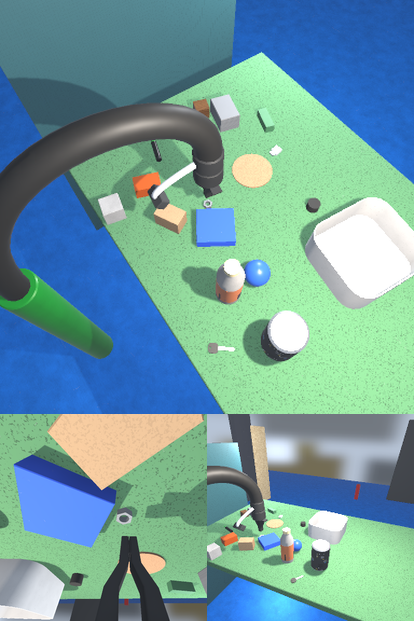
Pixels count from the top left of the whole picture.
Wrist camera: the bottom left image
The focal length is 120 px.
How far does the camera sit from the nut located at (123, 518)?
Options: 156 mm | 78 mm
156 mm
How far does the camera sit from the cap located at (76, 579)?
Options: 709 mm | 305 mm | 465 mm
305 mm
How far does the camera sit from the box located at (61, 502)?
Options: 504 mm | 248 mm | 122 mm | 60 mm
122 mm
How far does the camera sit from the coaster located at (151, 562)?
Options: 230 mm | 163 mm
230 mm
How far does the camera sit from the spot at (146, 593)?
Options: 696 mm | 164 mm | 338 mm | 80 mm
80 mm
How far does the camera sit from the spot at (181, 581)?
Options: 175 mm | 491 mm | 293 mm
293 mm
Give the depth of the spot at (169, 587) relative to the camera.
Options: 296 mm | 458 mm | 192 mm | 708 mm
296 mm
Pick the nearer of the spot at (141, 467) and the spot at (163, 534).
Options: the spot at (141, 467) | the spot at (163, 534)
the spot at (141, 467)
